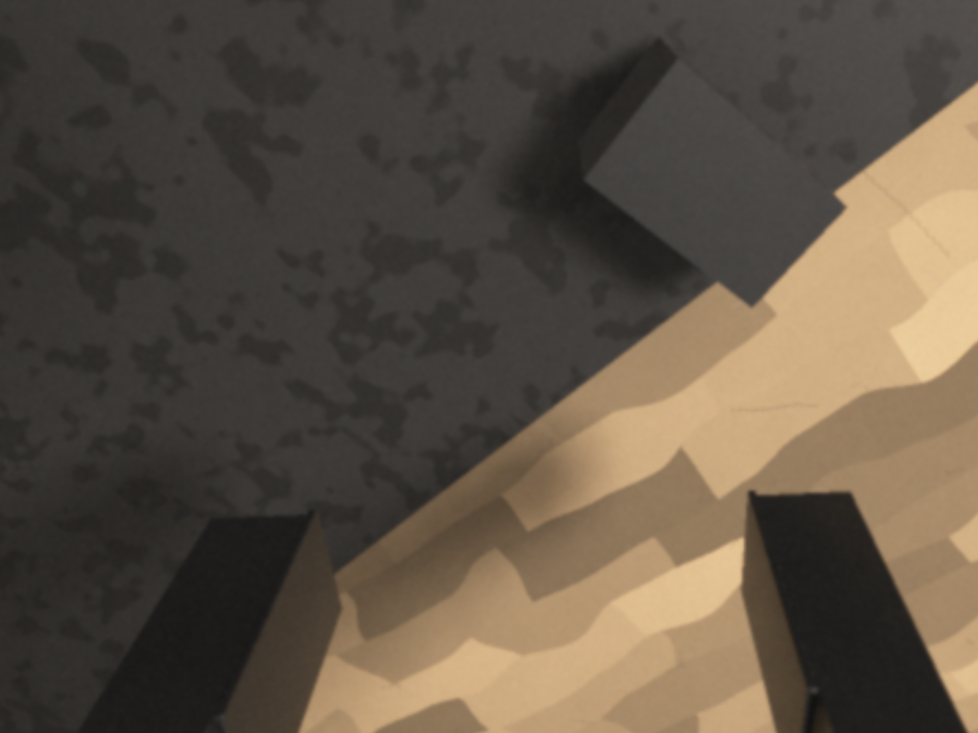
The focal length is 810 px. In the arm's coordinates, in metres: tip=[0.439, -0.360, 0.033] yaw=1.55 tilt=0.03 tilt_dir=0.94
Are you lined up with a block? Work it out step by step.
Block: at (705, 176)
Going straight down, the gripper lands at: (541, 379)
Offset right in the image ≈ 0.028 m
Offset up in the image ≈ 0.049 m
Image right, in the arm's axes = (cos(yaw), sin(yaw)) = (cos(1.55), sin(1.55)) = (0.021, 1.000)
Image up, in the arm's axes = (-sin(yaw), cos(yaw)) = (-1.000, 0.021)
Move = offset right × image right + offset up × image up = 0.028 × (0.021, 1.000) + 0.049 × (-1.000, 0.021) = (-0.048, 0.029) m
Target = tip + move = (0.439, -0.360) + (-0.048, 0.029) = (0.391, -0.331) m
Length of the move = √((-0.048)² + 0.029²) = 0.056 m
Lined up (within 0.02 m)? 0.056 ≥ 0.02, so no
